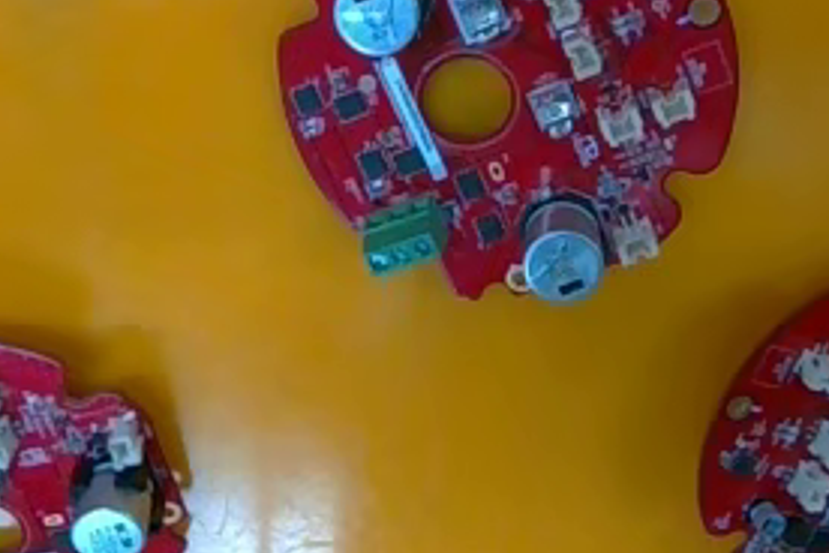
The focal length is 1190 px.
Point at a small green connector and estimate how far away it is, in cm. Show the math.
Position in the image: (400, 235)
Edge pixels: (364, 249), (445, 224)
Size in the image = √((445 − 364)² + (249 − 224)²) = 85 px
Physical size ≈ 1.7 cm
Depth = focal length × physical size ÷ size in the image = 1190 × 1.7 ÷ 85 = 23.8 cm
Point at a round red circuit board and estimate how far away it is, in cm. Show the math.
Position in the image: (611, 49)
Edge pixels: (287, 116), (731, 25)
Size in the image = √((731 − 287)² + (116 − 25)²) = 453 px
Physical size ≈ 9.1 cm
Depth = focal length × physical size ÷ size in the image = 1190 × 9.1 ÷ 453 = 23.9 cm
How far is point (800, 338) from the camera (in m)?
0.253
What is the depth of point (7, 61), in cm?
24.1
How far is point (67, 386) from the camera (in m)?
0.261
